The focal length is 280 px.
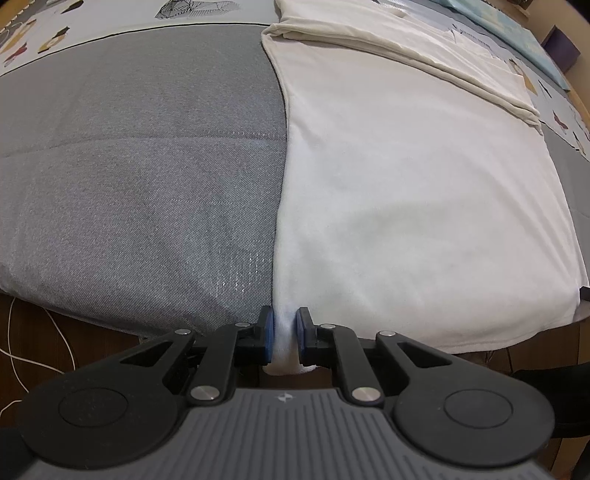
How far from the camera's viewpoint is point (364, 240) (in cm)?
18.2

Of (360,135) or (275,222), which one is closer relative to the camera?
(275,222)

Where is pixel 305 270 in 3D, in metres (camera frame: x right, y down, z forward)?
(0.011, 0.013, 0.168)

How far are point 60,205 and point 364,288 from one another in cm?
23.7

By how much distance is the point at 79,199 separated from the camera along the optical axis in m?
0.165

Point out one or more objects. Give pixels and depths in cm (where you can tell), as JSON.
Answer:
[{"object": "patterned sheet", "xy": [92, 26]}, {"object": "band", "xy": [405, 48]}, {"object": "grey bed cover", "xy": [140, 177], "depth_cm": 17.7}, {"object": "white garment", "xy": [423, 192], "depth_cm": 20.2}]

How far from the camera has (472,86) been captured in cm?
26.8

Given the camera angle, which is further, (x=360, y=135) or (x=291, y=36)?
(x=291, y=36)

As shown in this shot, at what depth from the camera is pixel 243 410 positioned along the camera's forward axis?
55mm

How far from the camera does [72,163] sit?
172mm

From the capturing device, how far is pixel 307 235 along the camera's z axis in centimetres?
17.5

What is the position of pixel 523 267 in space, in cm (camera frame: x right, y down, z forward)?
(23.3, 1.8, 19.8)

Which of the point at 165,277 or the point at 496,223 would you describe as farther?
the point at 496,223

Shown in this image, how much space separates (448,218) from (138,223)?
23.5cm

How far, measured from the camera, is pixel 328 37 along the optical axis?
0.789 feet

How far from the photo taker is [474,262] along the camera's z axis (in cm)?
19.1

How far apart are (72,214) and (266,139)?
0.162 metres

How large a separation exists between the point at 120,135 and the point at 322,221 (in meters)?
0.179
